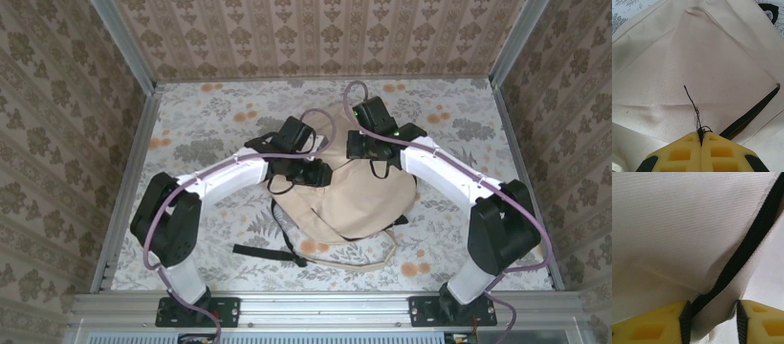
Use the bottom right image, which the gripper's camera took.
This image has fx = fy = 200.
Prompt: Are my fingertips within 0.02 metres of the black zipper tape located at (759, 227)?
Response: no

